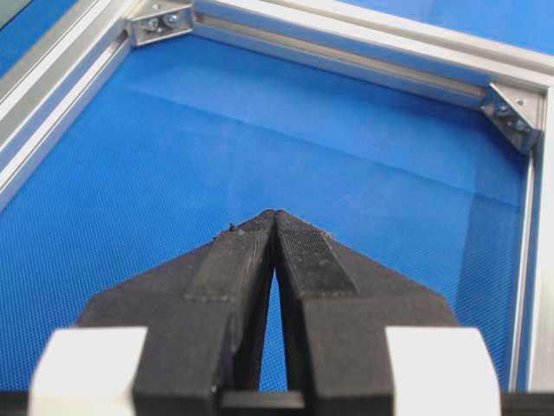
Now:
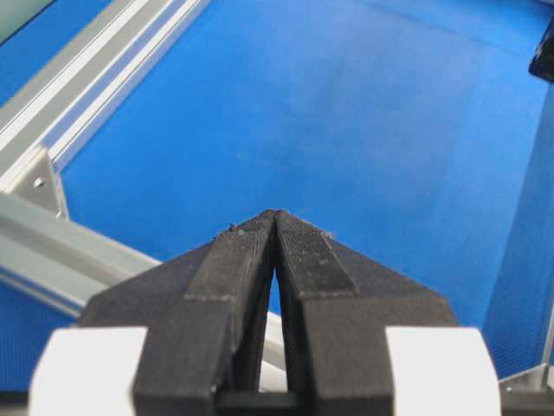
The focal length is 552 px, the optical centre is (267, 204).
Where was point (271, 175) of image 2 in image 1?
hidden
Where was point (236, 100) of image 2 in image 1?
[82, 283]
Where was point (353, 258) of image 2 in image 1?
on the gripper
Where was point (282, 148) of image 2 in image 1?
hidden
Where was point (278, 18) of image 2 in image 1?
[144, 155]
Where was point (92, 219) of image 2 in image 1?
out of view
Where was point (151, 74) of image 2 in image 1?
out of view
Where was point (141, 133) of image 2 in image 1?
out of view
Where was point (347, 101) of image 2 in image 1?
hidden
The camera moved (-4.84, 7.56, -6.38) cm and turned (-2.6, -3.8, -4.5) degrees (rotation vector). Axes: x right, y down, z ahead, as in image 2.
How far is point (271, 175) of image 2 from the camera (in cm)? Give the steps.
In image 1: hidden, so can't triangulate
Estimated depth ≈ 27.7 cm
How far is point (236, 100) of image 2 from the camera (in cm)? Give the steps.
In image 1: (82, 283)
Lens distortion: small
Corrected for the turn = (82, 283) rotated by (2.6, 3.8, 4.5) degrees = (118, 243)
Parallax in y = 243 - 100 = 143 px
Pixels from centre = 243 - 204 = 39 px
Depth = (focal length * move down - pixels from centre * move ahead) / parallax = (552 * 7.56 - 39 * (-6.38)) / 143 = (4173.12 - (-248.82)) / 143 = 4421.94 / 143 = 30.9 cm
